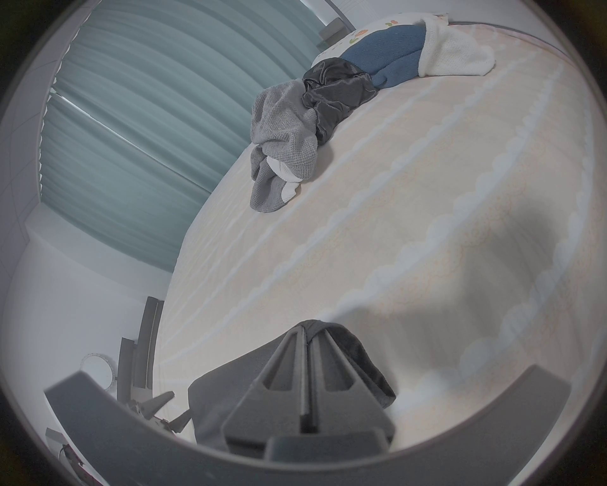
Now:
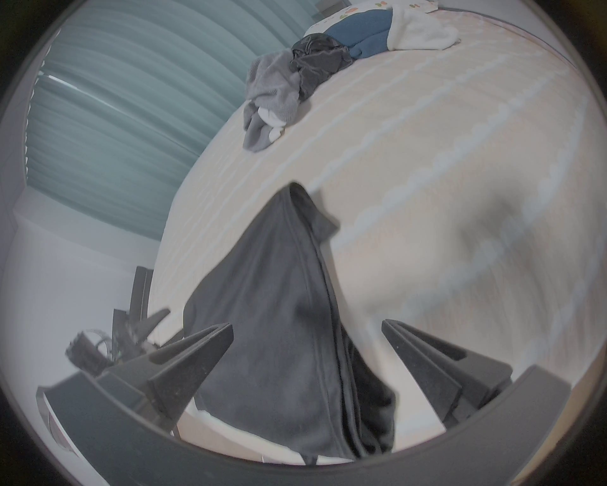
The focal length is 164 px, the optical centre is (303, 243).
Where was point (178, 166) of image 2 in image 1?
[190, 201]
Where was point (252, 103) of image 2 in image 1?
[260, 149]
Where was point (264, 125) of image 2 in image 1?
[274, 177]
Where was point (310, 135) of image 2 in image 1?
[339, 205]
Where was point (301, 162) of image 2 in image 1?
[330, 252]
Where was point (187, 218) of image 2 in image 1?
[193, 270]
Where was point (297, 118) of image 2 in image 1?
[317, 172]
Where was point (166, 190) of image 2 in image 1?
[178, 224]
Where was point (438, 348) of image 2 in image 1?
on the gripper
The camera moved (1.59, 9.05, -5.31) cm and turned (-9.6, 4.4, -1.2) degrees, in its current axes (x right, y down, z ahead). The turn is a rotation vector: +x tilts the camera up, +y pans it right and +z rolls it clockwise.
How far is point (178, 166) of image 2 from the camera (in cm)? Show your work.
In image 1: (190, 201)
Lens distortion: too large to triangulate
Depth ≈ 128.9 cm
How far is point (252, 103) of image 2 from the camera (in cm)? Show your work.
In image 1: (260, 149)
Lens distortion: too large to triangulate
Depth ≈ 30.1 cm
